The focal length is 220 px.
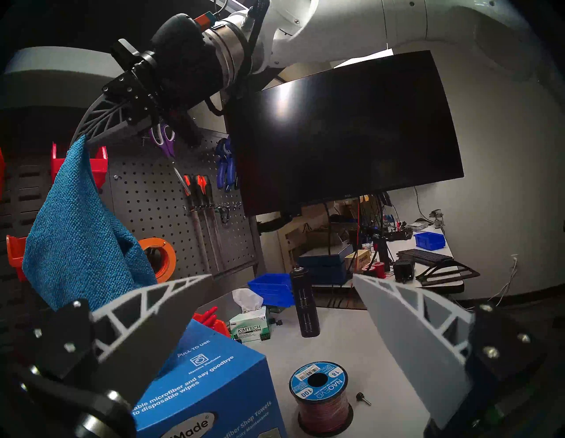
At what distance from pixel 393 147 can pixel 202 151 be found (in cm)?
59.2

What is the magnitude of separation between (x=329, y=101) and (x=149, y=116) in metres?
0.482

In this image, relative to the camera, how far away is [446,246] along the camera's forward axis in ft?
3.759

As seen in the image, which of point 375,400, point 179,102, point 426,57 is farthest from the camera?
point 426,57

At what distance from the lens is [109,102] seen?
177 millimetres

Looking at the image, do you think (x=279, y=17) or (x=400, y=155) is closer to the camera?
(x=279, y=17)

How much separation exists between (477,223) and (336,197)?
1941 millimetres

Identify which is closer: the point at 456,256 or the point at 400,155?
the point at 400,155

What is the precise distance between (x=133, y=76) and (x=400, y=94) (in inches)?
22.57

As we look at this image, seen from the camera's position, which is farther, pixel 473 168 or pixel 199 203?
pixel 473 168

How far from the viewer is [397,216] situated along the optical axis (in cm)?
201.9

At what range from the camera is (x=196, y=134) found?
21.6 centimetres

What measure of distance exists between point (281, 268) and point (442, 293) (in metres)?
0.734

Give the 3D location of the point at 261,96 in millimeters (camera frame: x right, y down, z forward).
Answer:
(-57, -355, 593)

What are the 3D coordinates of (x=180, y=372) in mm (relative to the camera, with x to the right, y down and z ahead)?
(-95, 143, 179)

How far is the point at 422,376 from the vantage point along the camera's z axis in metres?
0.057

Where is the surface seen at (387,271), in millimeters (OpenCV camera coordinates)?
(501, 245, 979)

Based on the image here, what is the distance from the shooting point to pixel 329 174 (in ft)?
1.880

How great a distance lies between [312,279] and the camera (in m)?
1.022

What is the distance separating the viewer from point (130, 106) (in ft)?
0.596

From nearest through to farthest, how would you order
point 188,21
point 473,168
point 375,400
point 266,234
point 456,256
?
point 188,21
point 375,400
point 266,234
point 473,168
point 456,256

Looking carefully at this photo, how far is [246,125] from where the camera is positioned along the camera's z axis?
0.618 m

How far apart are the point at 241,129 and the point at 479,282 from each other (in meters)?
2.395
